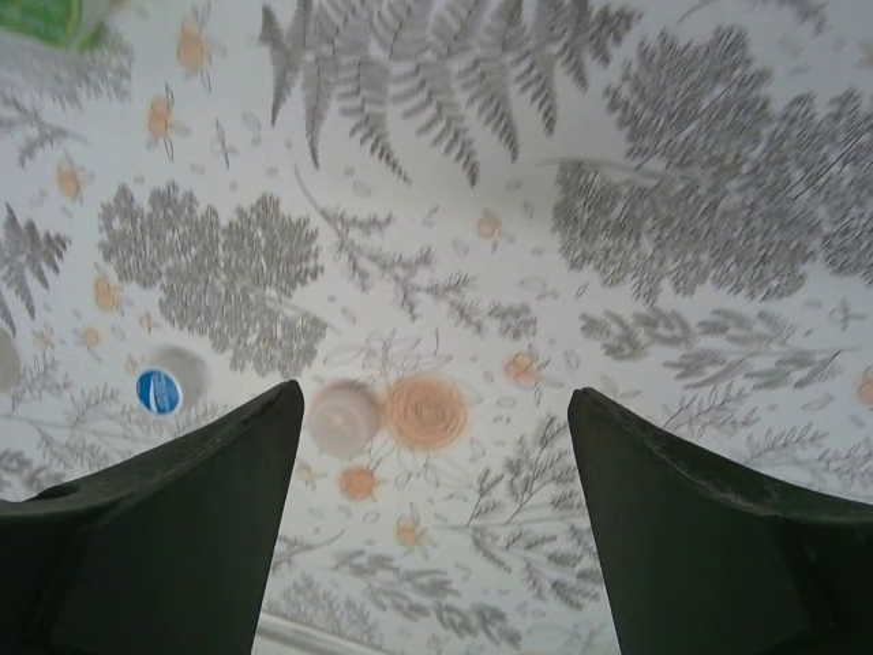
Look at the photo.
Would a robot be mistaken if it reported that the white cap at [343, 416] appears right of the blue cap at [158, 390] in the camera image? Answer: No
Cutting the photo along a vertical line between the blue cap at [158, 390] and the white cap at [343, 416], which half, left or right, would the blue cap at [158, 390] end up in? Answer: Left
